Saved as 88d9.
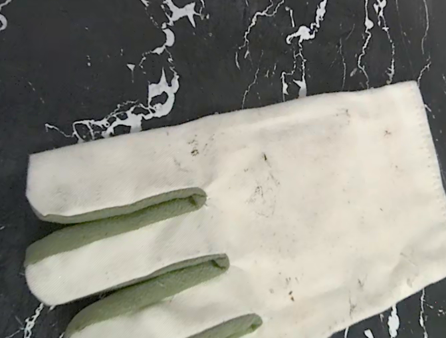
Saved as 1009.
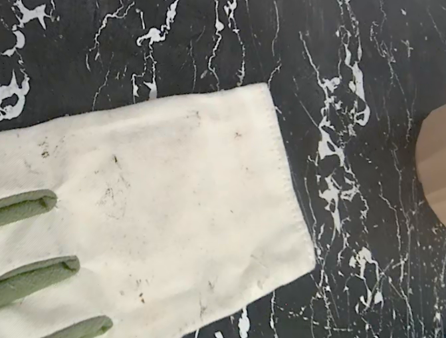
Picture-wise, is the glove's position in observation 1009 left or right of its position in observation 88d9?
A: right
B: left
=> B
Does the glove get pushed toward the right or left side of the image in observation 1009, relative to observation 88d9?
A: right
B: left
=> B
